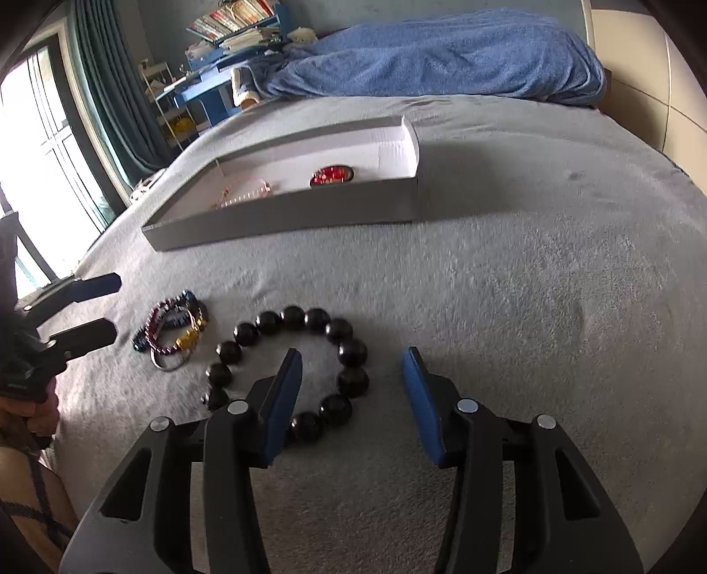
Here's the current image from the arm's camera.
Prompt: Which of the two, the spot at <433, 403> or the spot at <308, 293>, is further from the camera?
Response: The spot at <308, 293>

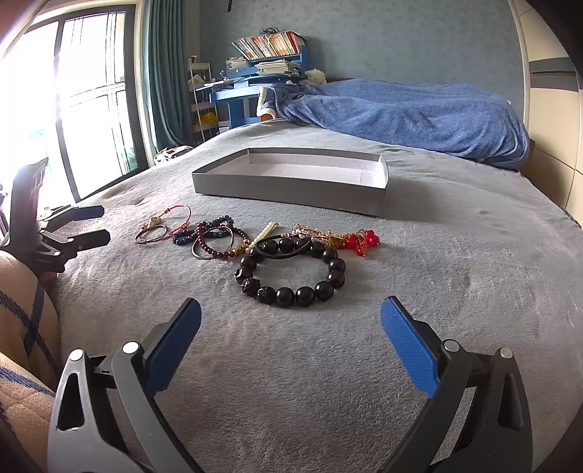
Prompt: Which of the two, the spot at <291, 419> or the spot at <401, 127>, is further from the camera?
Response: The spot at <401, 127>

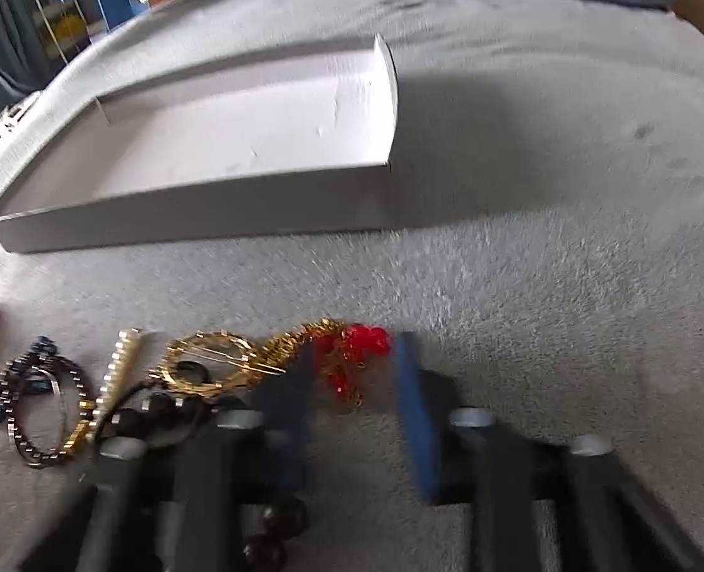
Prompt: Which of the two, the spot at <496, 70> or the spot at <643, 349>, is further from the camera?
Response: The spot at <496, 70>

